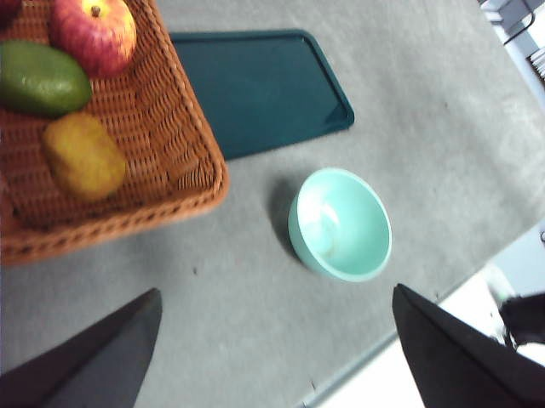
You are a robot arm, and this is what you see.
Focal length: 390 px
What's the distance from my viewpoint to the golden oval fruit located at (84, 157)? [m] That's 0.296 m.
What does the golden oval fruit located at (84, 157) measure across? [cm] 5.1 cm wide.
